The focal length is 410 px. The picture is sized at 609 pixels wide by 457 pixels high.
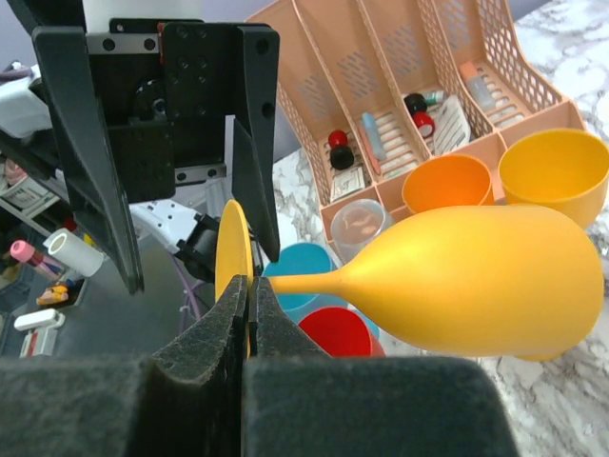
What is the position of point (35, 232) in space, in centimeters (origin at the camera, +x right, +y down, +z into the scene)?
(-176.9, 2.7, 255.9)

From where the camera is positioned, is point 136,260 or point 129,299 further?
point 129,299

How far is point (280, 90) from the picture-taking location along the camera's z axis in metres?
0.684

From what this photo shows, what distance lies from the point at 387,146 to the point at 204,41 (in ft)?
1.836

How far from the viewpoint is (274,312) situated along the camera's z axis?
104 mm

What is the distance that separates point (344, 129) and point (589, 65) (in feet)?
1.249

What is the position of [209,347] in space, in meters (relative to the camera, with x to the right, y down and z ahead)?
(-0.019, 0.024, 0.081)

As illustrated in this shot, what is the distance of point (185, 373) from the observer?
6.8cm

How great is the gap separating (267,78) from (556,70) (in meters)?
0.623

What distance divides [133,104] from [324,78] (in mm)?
551

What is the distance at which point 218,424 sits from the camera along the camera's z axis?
0.180 ft

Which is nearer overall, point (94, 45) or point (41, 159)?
point (94, 45)

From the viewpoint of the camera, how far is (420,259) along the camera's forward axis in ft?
0.602

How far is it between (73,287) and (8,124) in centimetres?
62.6

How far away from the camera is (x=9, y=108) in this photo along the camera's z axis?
36.7 centimetres

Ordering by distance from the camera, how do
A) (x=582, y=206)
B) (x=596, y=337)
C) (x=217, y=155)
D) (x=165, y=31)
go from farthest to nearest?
(x=596, y=337) → (x=582, y=206) → (x=217, y=155) → (x=165, y=31)

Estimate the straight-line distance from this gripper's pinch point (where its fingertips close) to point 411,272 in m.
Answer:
0.072

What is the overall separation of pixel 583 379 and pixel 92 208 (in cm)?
46.4

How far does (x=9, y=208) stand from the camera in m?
2.262

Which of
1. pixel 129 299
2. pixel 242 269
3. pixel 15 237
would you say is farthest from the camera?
pixel 15 237

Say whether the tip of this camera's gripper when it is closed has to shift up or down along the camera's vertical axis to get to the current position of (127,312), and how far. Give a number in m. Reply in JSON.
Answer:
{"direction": "down", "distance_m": 0.147}

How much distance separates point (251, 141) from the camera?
21.3 centimetres

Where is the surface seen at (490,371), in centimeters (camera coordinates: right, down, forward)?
(19.9, 15.4, 45.9)

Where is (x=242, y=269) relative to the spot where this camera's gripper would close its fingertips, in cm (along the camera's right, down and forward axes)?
(-0.8, -0.2, 2.6)

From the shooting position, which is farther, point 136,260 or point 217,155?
point 217,155

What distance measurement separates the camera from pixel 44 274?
95.4cm

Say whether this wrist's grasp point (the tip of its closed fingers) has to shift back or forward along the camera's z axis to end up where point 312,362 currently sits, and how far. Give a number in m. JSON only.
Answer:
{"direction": "back", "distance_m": 0.114}
